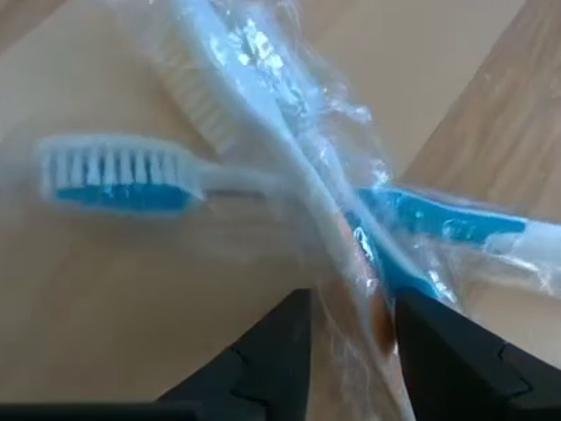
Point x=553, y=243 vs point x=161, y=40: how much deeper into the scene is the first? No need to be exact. 33 mm
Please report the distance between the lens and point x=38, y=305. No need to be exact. 94 mm
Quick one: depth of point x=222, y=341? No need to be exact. 106 mm
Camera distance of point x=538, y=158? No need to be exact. 149 mm
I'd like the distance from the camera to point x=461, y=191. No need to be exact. 136 mm
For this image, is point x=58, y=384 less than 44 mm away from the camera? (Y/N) N
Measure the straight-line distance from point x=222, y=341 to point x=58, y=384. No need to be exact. 34 mm
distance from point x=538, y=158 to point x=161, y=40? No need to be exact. 126 mm
